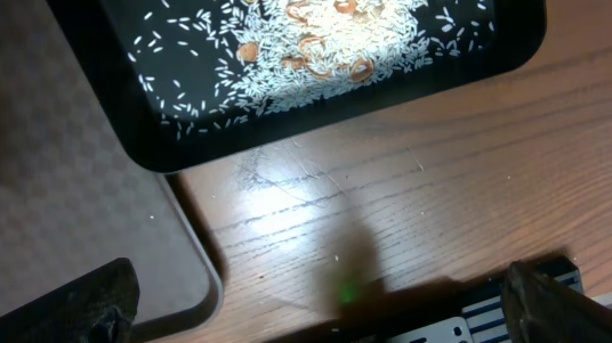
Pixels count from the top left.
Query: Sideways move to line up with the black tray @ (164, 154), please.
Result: It comes to 0.108 meters left.
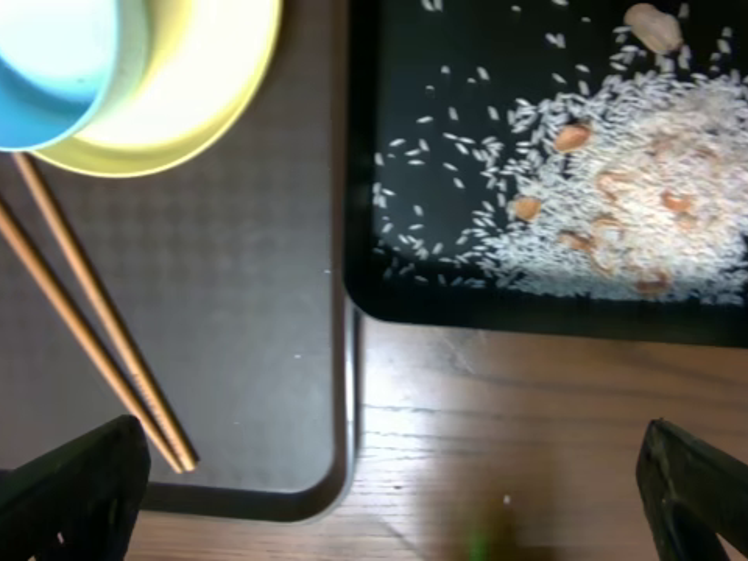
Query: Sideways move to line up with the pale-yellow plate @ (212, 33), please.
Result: It comes to 0.090 meters left.
